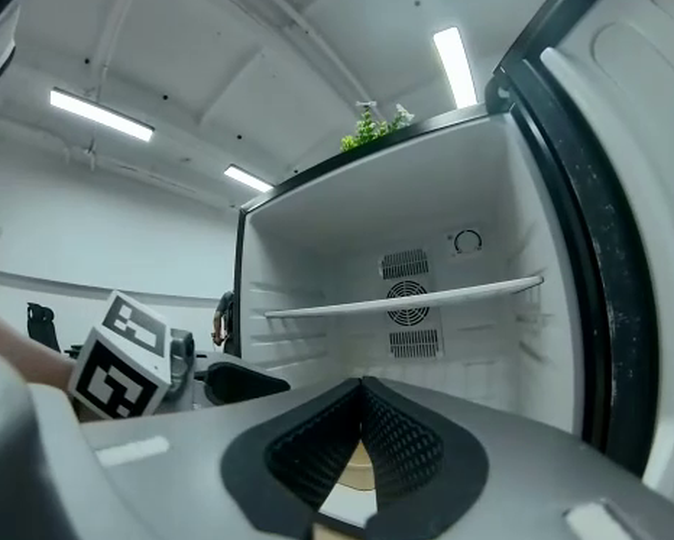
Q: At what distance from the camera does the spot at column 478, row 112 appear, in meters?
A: ~0.164 meters
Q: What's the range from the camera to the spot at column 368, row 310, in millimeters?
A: ~251 millimeters
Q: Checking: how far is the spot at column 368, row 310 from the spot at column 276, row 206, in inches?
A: ~7.9 inches
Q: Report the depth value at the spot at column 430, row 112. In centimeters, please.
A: ~235.5 centimeters
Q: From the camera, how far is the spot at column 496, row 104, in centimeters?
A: ~14.8 centimeters
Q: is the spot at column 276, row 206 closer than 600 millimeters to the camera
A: yep
